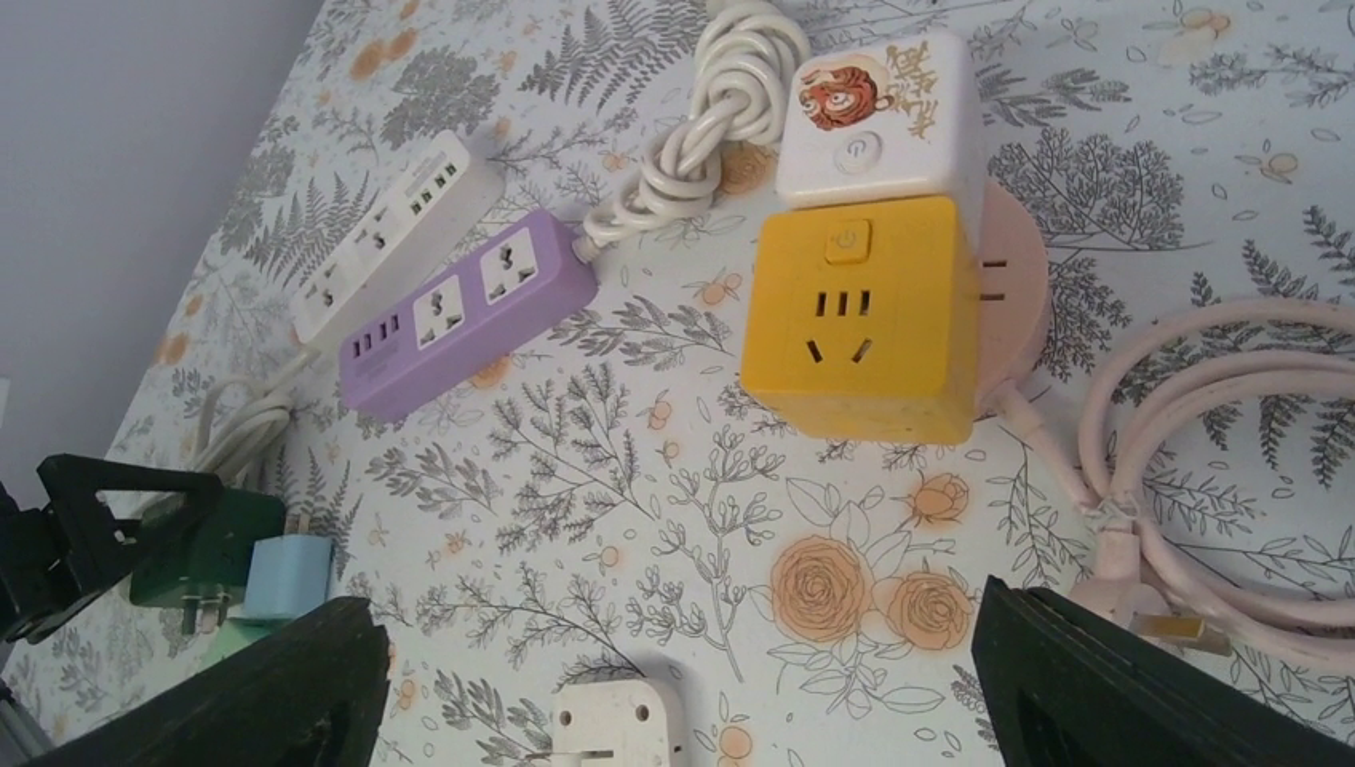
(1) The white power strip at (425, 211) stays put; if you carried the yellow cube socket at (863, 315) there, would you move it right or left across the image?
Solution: left
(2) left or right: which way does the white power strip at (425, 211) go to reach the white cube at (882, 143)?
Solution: right
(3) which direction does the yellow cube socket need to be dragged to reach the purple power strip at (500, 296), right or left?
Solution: left
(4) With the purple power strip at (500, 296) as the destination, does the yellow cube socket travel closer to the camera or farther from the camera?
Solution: farther
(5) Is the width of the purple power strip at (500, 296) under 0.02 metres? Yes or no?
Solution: no
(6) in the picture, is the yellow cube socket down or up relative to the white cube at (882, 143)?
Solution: down
